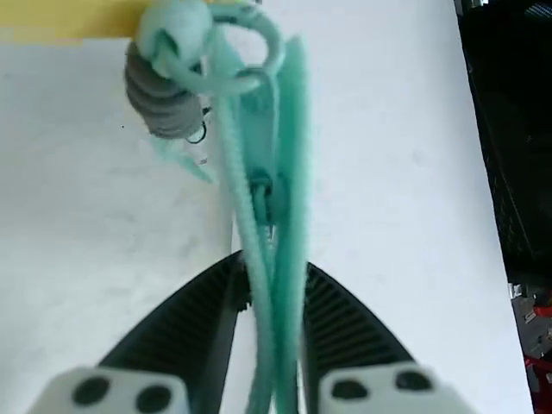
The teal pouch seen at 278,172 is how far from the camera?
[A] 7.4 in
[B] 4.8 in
B

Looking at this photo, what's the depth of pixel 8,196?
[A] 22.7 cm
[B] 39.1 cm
A

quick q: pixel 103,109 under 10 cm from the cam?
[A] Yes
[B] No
B

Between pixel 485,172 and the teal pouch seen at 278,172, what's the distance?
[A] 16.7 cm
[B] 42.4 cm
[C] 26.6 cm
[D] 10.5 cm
B

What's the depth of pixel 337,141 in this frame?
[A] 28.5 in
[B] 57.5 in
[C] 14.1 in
C

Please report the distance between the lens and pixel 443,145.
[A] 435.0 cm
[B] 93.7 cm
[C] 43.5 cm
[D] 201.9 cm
C

